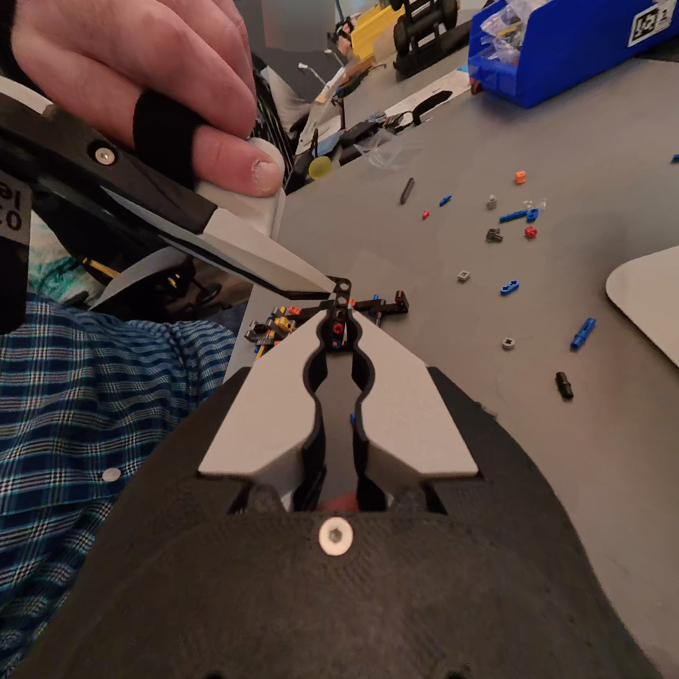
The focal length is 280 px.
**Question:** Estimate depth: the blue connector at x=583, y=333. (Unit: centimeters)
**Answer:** 18.2

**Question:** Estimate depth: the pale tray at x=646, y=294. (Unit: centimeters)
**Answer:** 18.2

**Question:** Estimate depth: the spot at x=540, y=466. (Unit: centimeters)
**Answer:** 15.5

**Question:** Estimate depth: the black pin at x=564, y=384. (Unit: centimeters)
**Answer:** 16.8

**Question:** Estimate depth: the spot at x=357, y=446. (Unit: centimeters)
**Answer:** 7.7

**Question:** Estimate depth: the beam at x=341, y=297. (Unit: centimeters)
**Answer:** 14.6

